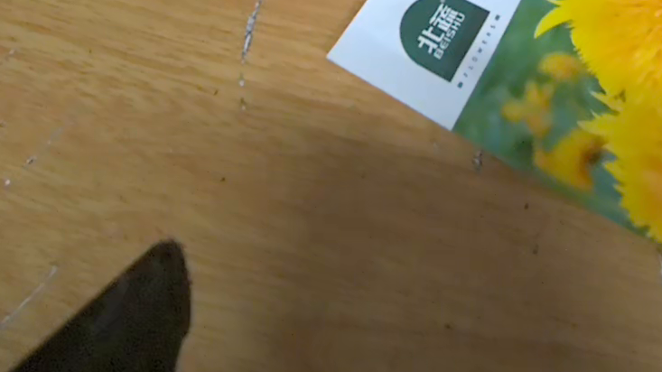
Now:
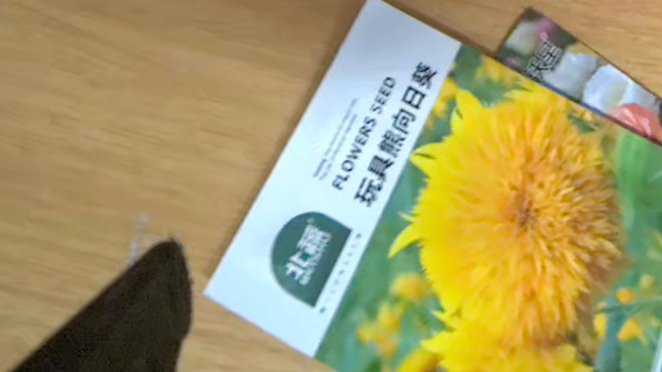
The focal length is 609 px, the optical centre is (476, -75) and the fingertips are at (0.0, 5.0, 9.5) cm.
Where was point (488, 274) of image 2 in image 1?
[654, 58]
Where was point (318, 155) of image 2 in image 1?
out of view
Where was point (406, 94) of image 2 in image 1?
out of view
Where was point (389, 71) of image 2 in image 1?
out of view
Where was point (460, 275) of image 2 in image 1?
[619, 58]
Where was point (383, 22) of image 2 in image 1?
out of view
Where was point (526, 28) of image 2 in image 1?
out of view
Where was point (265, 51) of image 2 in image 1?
out of view
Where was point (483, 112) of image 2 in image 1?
out of view
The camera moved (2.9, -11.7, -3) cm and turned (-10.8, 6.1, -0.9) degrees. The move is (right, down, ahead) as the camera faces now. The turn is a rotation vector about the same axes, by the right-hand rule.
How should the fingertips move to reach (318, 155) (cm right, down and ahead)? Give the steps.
In image 1: out of view, so can't triangulate
Depth by eye: about 23.5 cm
Right of the camera: about -6.1 cm
Down from the camera: about 8.4 cm
From the fingertips = (right, down, depth) - fingertips = (-6.1, 8.4, 23.5) - (0.0, 5.0, 9.5) = (-6.1, 3.4, 14.0) cm
Would closing now pinch that exact spot? no
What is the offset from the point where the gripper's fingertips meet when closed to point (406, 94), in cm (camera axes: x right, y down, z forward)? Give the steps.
In image 1: out of view, so can't triangulate
Depth by eye: about 24.7 cm
Right of the camera: about -2.8 cm
Down from the camera: about 6.4 cm
From the fingertips = (right, down, depth) - fingertips = (-2.8, 6.4, 24.7) - (0.0, 5.0, 9.5) = (-2.8, 1.4, 15.2) cm
Would closing now pinch that exact spot? no
